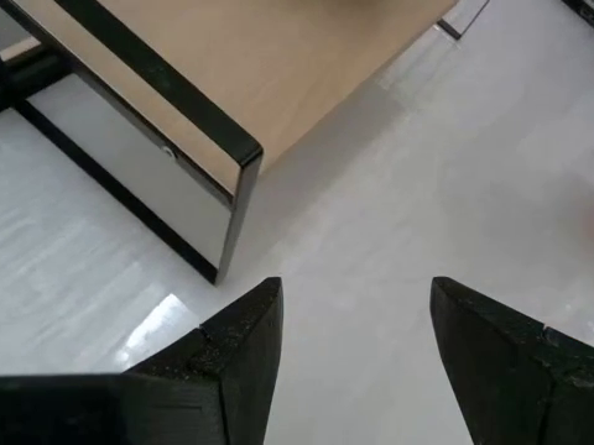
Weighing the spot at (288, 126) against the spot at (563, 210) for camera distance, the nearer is the spot at (288, 126).
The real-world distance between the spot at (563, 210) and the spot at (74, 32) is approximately 47 cm.
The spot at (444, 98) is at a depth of 44 cm.
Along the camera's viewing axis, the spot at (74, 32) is 17 cm out.
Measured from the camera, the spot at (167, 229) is 30 cm away.
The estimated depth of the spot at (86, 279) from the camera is 28 cm.
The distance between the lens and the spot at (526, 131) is 46 cm.
